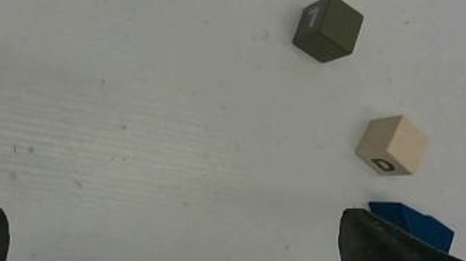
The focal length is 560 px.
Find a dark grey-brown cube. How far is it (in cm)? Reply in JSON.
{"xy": [327, 29], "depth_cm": 34.7}
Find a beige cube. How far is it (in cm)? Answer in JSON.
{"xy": [392, 146], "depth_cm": 36.5}
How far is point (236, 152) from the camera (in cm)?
34.5
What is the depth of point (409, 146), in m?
0.370
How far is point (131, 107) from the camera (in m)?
0.316
